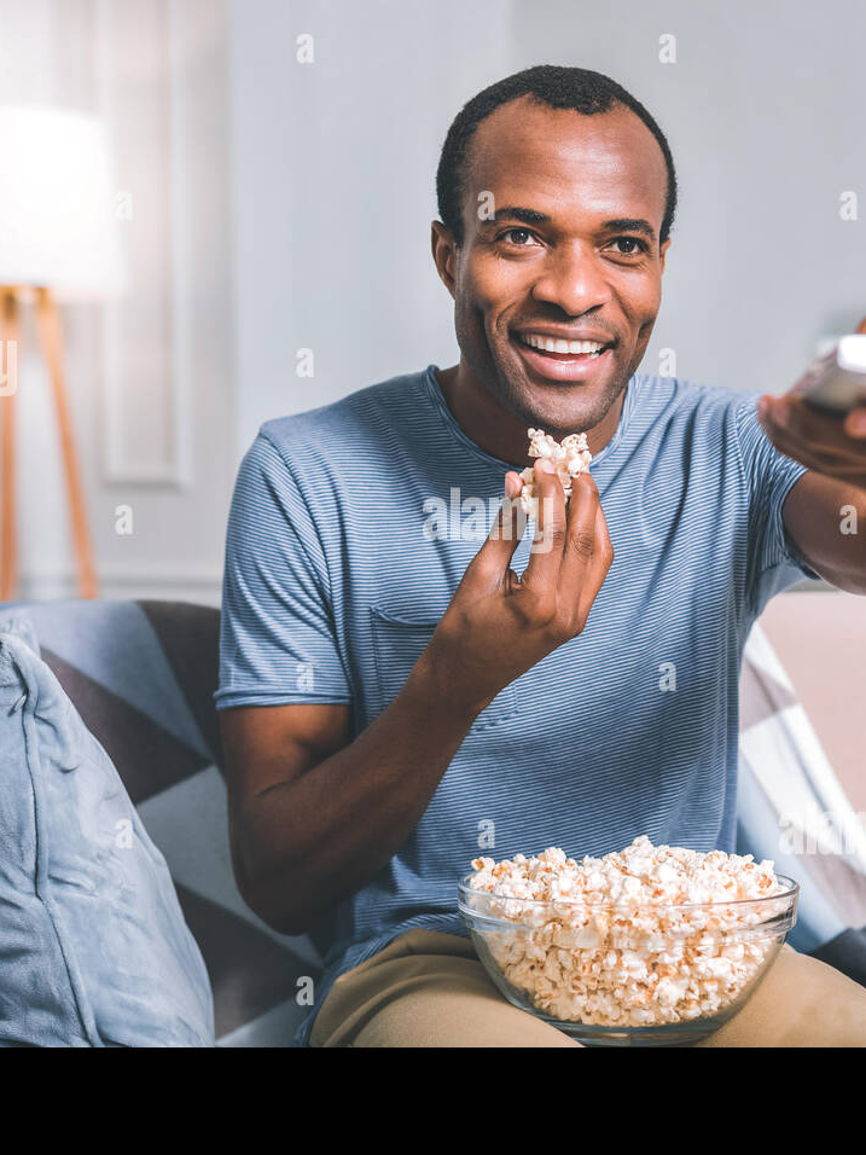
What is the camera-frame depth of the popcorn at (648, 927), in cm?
85.3
